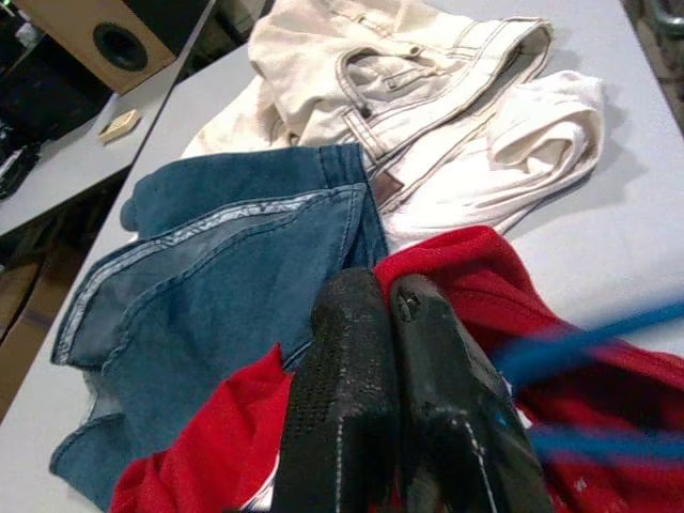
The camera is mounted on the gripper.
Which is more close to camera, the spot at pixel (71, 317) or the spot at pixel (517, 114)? the spot at pixel (517, 114)
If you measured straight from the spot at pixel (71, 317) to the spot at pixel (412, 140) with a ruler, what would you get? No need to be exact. That's roughly 32 cm.
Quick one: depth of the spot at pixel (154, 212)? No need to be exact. It's roughly 37 cm from the lens.
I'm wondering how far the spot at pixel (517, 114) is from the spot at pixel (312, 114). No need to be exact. About 17 cm.
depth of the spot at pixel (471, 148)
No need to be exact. That's 33 cm.
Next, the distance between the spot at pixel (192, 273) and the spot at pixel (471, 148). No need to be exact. 24 cm or so.
